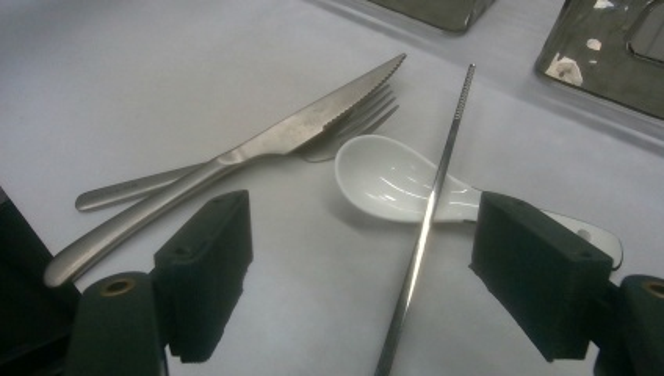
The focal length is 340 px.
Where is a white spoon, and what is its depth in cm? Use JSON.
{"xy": [384, 171], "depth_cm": 17.1}
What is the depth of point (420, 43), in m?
0.235
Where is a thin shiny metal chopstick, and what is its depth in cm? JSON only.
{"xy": [390, 343], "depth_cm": 14.4}
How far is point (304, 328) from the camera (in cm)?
15.2
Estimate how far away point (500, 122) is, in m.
0.195
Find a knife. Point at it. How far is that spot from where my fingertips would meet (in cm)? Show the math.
Where the fingertips would meet: at (358, 214), depth ≈ 11.2 cm
Knife: at (298, 129), depth ≈ 19.1 cm
Ahead = object depth − fingertip depth = 19.1 − 11.2 = 7.9 cm
Right of the fingertips ≈ -2.7 cm
Down from the fingertips ≈ -4.2 cm
Straight-line distance = √(ahead² + right² + down²) = √(7.9² + (-2.7)² + (-4.2)²) = 9.3 cm
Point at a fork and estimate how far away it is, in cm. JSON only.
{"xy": [376, 107], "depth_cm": 20.8}
